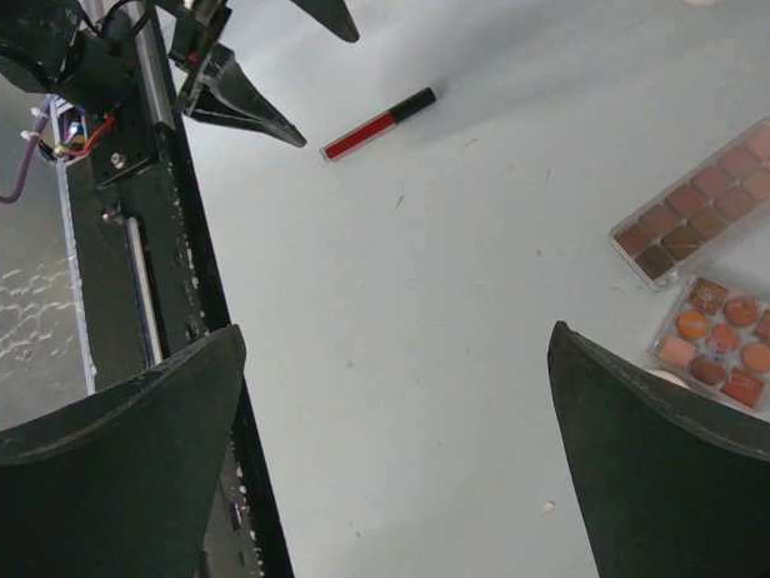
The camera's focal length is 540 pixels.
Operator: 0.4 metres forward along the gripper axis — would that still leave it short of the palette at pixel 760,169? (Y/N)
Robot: N
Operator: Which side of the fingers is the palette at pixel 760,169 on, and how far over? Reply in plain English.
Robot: Estimate: 0.241 metres to the right.
